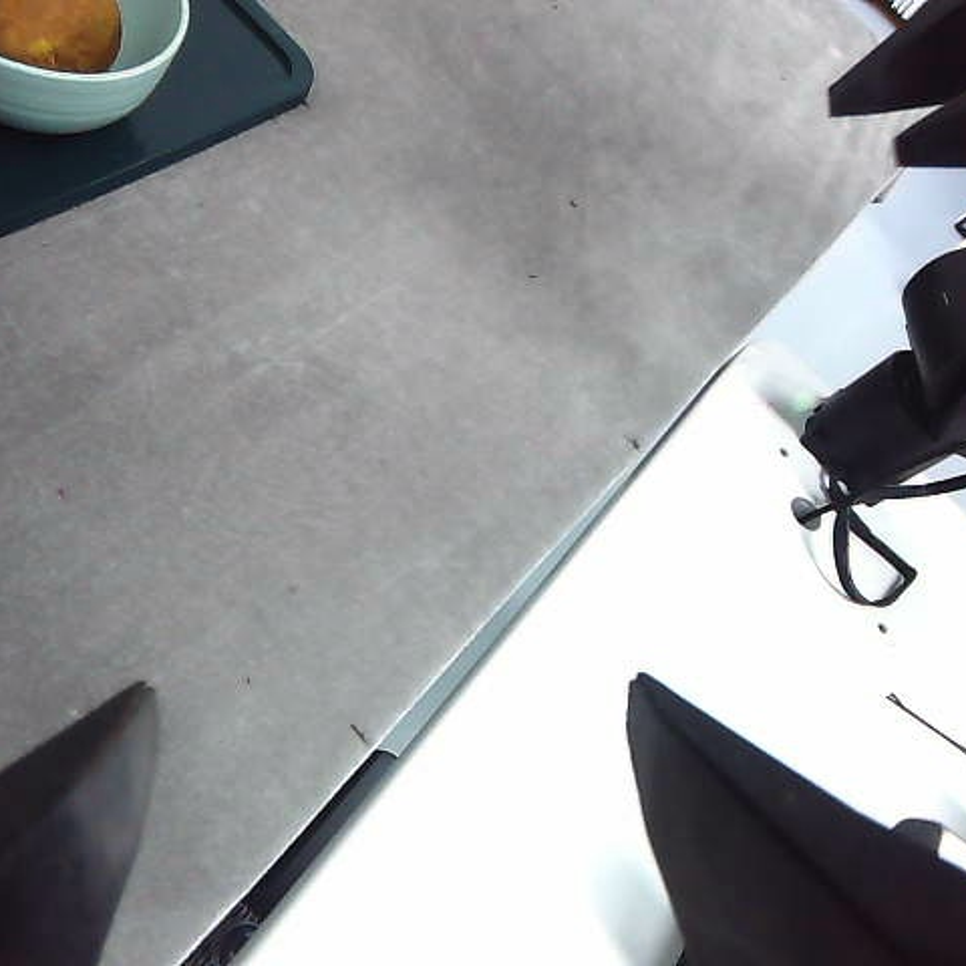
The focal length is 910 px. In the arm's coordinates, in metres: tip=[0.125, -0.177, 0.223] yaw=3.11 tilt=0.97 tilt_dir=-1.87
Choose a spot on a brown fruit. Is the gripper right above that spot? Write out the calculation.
Brown fruit: at (41, 31)
Spot straight below the gripper: (163, 912)
Offset right in the image ≈ -0.098 m
Offset up in the image ≈ 0.310 m
Image right, in the arm's axes = (cos(yaw), sin(yaw)) = (cos(3.11), sin(3.11)) = (-1.000, 0.032)
Image up, in the arm's axes = (-sin(yaw), cos(yaw)) = (-0.032, -1.000)
Move = offset right × image right + offset up × image up = -0.098 × (-1.000, 0.032) + 0.310 × (-0.032, -1.000) = (0.088, -0.313) m
Target = tip + move = (0.125, -0.177) + (0.088, -0.313) = (0.213, -0.490) m
Distance to move = √(0.088² + (-0.313)²) = 0.325 m
Lined up (within 0.02 m)? 0.325 ≥ 0.02, so no
